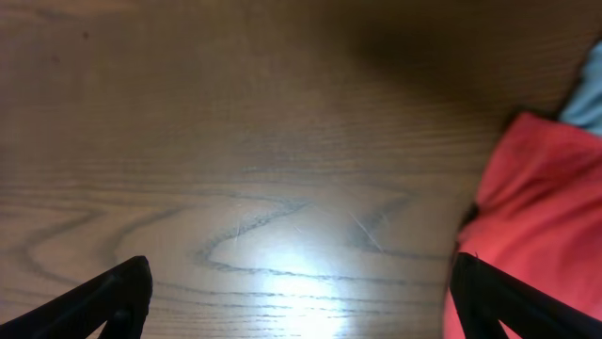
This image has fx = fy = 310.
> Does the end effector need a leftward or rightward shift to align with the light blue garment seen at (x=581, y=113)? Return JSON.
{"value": "right"}
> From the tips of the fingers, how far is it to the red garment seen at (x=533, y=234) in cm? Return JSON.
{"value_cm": 19.6}
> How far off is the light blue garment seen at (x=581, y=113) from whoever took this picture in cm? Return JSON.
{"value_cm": 20.6}
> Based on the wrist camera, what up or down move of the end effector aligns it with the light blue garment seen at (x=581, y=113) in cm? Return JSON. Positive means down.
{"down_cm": -1.9}
